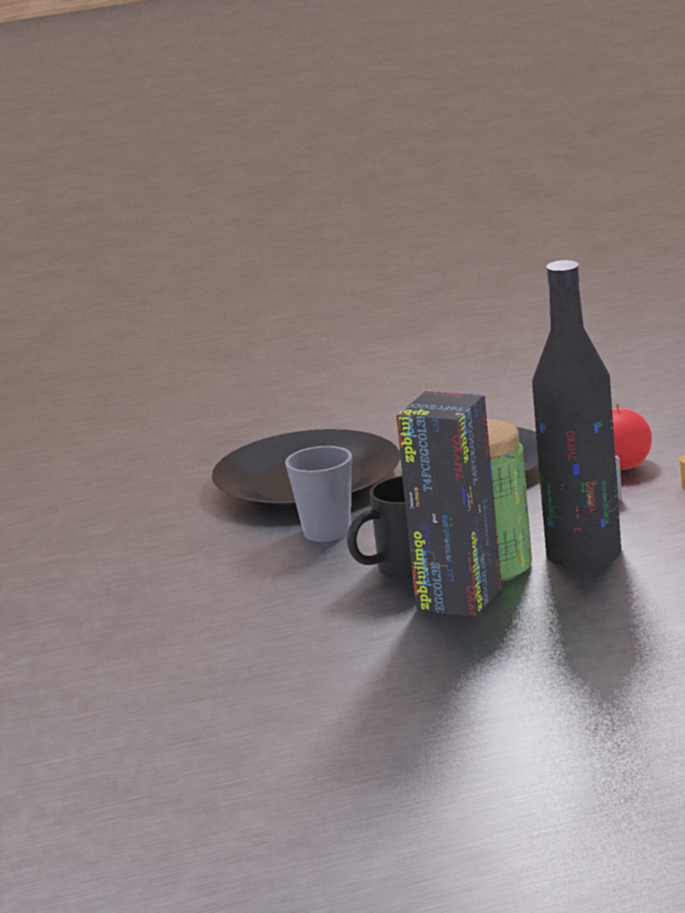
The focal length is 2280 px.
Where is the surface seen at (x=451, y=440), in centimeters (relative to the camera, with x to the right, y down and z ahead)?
(10.1, -1.4, 210.5)

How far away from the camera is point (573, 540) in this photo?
7.336ft

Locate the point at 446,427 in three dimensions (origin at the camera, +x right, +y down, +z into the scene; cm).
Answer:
(9.6, -2.7, 210.2)

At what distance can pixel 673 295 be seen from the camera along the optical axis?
2.987 metres

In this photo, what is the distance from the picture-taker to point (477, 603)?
216.9 centimetres

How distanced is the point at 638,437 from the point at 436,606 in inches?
14.63

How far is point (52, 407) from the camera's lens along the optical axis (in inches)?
111.87

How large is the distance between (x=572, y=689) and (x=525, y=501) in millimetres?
267

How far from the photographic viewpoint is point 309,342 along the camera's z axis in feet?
9.736

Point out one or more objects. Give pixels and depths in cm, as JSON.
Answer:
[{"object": "plate", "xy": [268, 469], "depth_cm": 256.3}, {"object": "box", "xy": [449, 502], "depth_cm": 213.2}]

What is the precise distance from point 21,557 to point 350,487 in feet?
1.181

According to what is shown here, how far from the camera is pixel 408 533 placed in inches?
85.28

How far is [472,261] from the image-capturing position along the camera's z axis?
126.73 inches

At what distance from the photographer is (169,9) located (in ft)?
17.325

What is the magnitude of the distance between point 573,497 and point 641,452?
0.799 ft

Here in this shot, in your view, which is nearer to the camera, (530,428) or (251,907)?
(251,907)

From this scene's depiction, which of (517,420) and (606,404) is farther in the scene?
(517,420)

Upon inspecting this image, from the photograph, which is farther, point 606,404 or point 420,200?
point 420,200
